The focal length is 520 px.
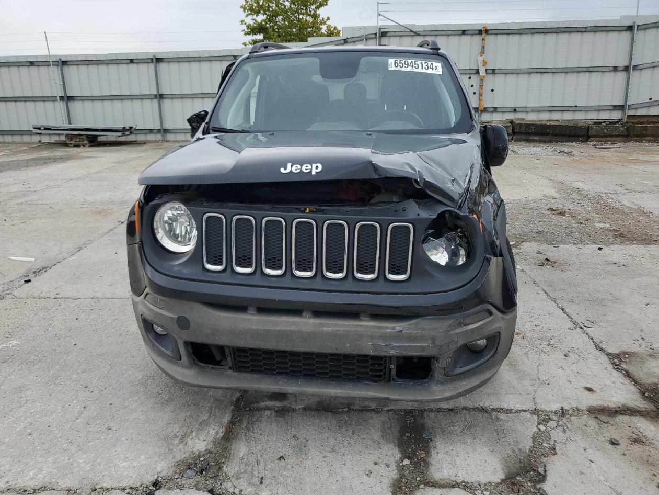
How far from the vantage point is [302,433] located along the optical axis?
242cm

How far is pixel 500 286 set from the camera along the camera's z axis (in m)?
2.14

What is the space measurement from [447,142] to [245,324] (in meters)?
1.43

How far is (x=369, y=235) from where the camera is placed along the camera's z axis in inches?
80.1

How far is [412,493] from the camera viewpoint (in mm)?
2058

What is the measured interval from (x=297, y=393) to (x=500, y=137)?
77.8 inches

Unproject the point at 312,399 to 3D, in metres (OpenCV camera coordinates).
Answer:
(-0.09, 0.78, 2.68)

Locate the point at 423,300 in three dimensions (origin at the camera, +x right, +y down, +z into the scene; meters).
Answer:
(0.36, 0.20, 2.01)

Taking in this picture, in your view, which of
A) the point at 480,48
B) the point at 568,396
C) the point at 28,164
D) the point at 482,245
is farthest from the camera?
the point at 480,48

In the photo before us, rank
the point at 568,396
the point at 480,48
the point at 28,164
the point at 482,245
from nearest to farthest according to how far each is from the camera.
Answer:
1. the point at 482,245
2. the point at 568,396
3. the point at 28,164
4. the point at 480,48

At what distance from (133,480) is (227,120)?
83.6 inches

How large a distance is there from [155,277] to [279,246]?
0.55m

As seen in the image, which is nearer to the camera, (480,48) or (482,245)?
(482,245)

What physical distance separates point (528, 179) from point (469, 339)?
7.85 metres

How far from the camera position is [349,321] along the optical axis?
6.67ft

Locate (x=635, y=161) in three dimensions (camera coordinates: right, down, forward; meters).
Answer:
(6.53, -1.84, 11.07)

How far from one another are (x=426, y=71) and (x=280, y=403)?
2.31 meters

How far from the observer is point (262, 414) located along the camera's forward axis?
8.43ft

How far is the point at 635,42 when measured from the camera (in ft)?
51.5

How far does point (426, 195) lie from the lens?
6.87 feet

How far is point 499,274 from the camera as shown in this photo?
84.0 inches

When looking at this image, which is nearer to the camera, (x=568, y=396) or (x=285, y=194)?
(x=285, y=194)

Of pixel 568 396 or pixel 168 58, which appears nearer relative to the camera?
pixel 568 396
